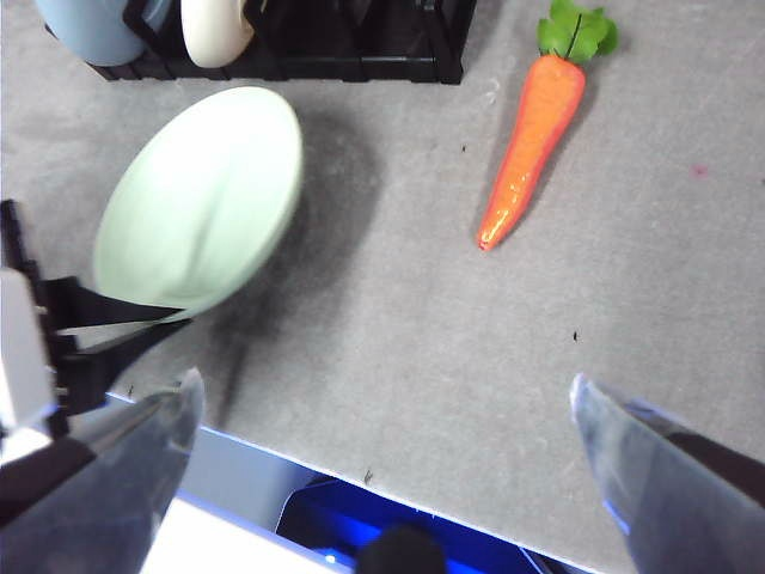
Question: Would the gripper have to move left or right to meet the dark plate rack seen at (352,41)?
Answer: Left.

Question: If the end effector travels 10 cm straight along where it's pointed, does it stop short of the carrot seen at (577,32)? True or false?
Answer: True.

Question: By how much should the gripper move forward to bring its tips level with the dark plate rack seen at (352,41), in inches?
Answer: About 14.3 in.

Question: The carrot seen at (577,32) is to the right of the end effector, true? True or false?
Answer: True.

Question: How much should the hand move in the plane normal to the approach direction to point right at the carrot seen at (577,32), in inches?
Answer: Right by 4.9 in and up by 3.9 in.

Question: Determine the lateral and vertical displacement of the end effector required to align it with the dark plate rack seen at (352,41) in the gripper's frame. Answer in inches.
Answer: Left by 1.2 in and up by 3.9 in.

